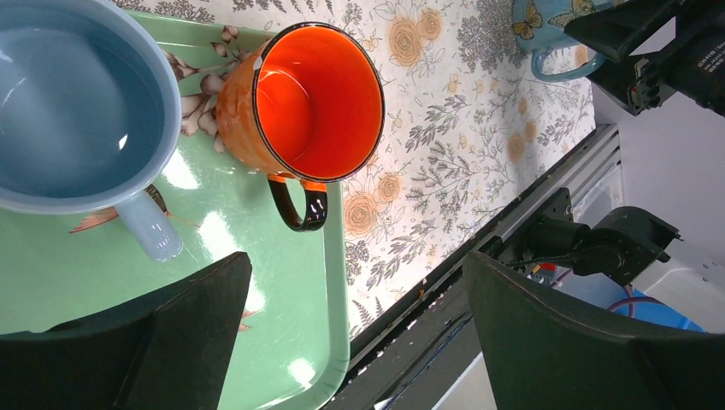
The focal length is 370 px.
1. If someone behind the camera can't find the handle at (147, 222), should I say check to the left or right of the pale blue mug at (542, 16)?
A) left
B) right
A
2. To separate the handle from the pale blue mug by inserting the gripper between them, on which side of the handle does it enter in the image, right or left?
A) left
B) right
B
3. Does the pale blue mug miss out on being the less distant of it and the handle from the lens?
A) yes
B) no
A
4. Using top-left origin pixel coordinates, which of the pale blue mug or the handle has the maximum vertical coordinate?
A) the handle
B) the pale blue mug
A
